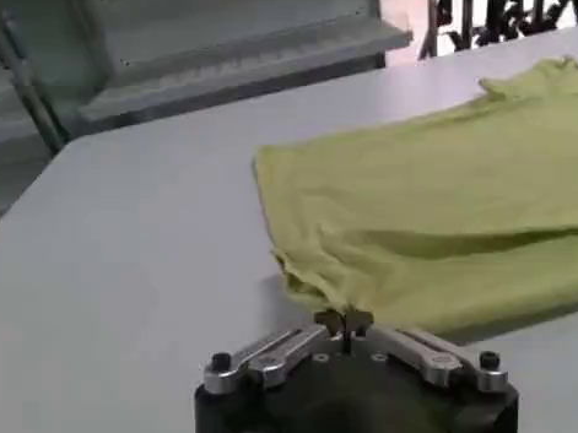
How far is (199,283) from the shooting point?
309 millimetres

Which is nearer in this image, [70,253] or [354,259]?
[354,259]

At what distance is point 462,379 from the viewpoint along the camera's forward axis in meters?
0.127

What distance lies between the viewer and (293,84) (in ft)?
4.666

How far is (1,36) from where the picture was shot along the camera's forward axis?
88.6 centimetres

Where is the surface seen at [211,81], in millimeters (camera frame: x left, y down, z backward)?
(201, -354, -1080)

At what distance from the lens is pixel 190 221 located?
0.385 m

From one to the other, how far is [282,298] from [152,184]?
0.844 feet

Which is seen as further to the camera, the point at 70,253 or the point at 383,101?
the point at 383,101

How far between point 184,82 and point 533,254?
3.354 feet

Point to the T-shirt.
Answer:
(476, 196)

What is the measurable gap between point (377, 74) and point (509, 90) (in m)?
0.223

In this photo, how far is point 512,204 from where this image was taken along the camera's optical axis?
30.4cm

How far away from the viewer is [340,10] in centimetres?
135.3

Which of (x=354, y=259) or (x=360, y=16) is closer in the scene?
(x=354, y=259)

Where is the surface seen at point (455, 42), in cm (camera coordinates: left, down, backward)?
(-53.7, -56.0, -126.3)

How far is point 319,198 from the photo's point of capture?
14.21 inches

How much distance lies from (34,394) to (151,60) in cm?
131.4
